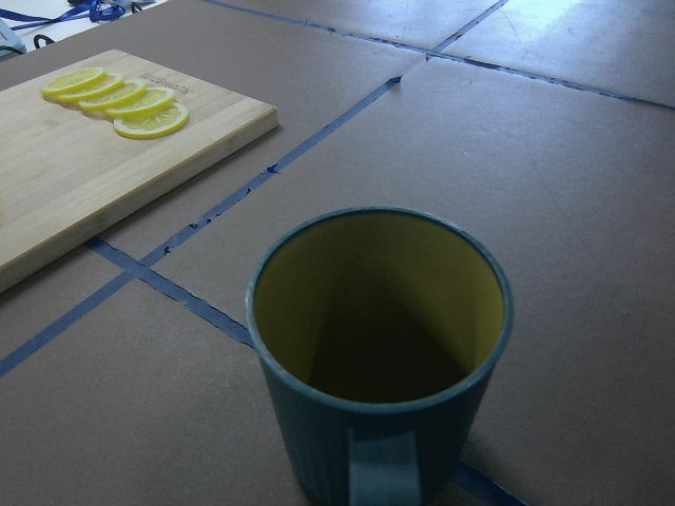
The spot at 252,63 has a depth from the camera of 51.8 centimeters.
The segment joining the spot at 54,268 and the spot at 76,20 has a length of 86.9 centimeters.
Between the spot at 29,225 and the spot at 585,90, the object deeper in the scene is the spot at 585,90.
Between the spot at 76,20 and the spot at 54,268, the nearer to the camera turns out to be the spot at 54,268.
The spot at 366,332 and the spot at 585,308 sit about 13.4 centimeters from each other.
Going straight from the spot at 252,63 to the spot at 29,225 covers 29.7 centimeters.
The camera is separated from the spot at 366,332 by 21.5 centimeters.
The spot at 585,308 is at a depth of 26.8 centimeters.
